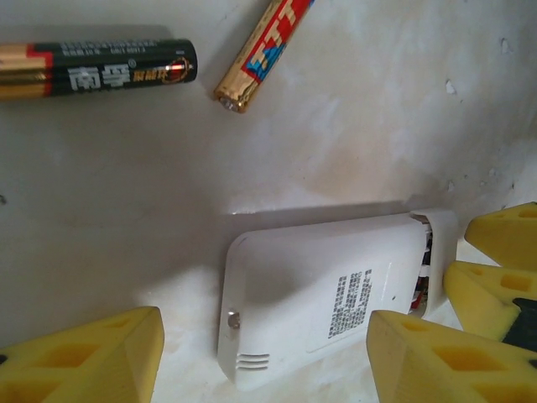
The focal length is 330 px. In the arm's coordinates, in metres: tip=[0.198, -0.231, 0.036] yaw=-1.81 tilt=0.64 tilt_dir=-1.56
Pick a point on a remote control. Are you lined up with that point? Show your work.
Remote control: pixel (319, 285)
Where the gripper would land if lowered straight down: (247, 308)
Gap right in the image ≈ 0.026 m
Gap up in the image ≈ 0.000 m
Image right, in the arm's axes = (cos(yaw), sin(yaw)) = (cos(-1.81), sin(-1.81)) = (-0.237, -0.972)
Image up, in the arm's axes = (-sin(yaw), cos(yaw)) = (0.972, -0.237)
Move = gap right × image right + gap up × image up = 0.026 × (-0.237, -0.972) + 0.000 × (0.972, -0.237) = (-0.006, -0.025) m
Goal = tip + move = (0.198, -0.231) + (-0.006, -0.025) = (0.192, -0.256) m
Length of the move = √((-0.006)² + (-0.025)²) = 0.026 m
Lined up (within 0.02 m)? 0.026 ≥ 0.02, so no
